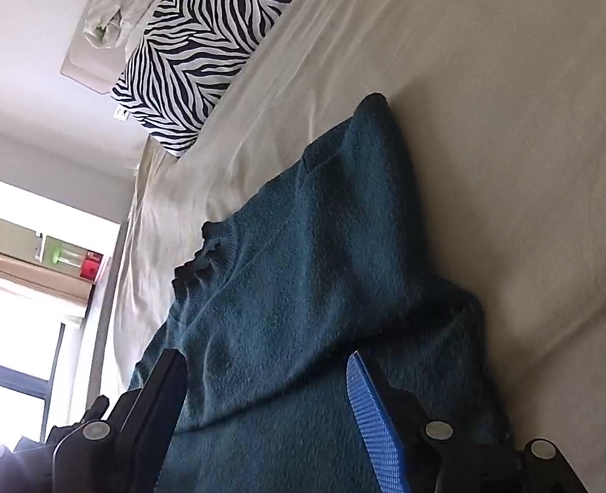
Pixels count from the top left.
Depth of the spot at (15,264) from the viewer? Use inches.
Roughly 81.7 inches.
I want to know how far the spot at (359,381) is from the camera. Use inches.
Close to 4.2 inches.
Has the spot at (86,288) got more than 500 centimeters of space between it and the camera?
No
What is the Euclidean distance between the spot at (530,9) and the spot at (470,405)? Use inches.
Roughly 8.1 inches in a straight line.
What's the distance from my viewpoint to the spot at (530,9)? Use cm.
I'd estimate 14.9 centimeters.
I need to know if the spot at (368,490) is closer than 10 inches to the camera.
Yes
